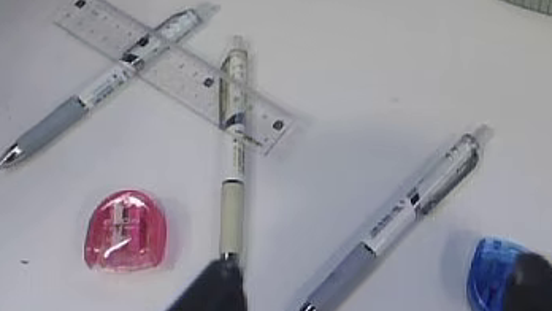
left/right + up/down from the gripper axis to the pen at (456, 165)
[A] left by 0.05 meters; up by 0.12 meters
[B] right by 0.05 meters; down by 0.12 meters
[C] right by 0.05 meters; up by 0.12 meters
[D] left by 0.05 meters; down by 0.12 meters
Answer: [B]
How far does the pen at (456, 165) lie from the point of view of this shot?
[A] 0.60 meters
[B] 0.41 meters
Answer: [B]
